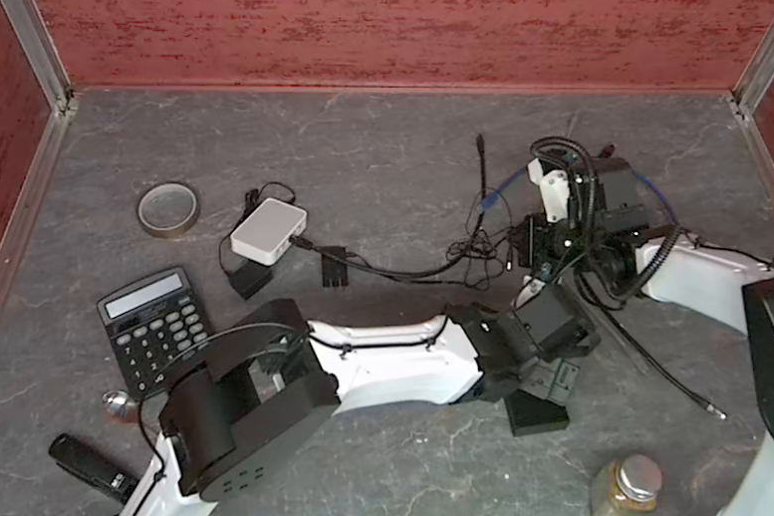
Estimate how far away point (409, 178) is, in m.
1.129
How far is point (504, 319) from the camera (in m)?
0.713
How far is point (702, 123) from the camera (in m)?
1.208
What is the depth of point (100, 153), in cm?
115.6
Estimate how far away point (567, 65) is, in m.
1.241
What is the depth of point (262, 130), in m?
1.186
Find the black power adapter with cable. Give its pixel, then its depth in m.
(246, 278), 0.986 m
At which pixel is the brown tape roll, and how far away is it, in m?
(164, 209), 1.081 m
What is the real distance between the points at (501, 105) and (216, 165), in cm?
48.6
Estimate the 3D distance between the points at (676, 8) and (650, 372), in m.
0.569
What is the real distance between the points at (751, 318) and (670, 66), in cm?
78.8
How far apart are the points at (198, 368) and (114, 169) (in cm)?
67.0
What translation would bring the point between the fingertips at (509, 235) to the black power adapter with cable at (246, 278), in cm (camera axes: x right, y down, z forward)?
-36.0, 5.8, -0.4
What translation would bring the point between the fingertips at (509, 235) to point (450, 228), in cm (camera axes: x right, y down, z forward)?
-7.1, -0.1, 8.6
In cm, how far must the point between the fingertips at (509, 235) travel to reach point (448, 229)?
11.5
